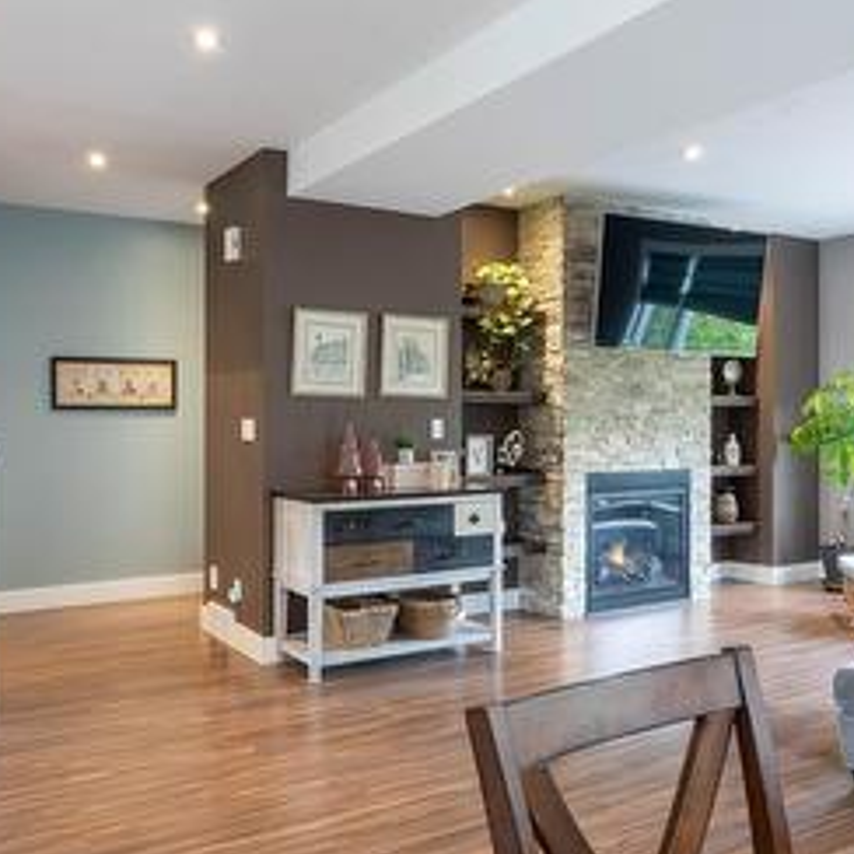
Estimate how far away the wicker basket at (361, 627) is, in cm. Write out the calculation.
Opposite edges: (324, 622), (395, 622)
Real size: about 38.0 cm
Size in the image = 395 - 324 = 71 px
Focal length: about 920 px
Distance = focal length * real size / size in the image = 920 * 38.0 / 71 = 492.4 cm
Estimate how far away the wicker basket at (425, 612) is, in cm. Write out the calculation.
Opposite edges: (398, 612), (460, 612)
Real size: about 34.2 cm
Size in the image = 460 - 398 = 62 px
Distance = focal length * real size / size in the image = 920 * 34.2 / 62 = 507.5 cm
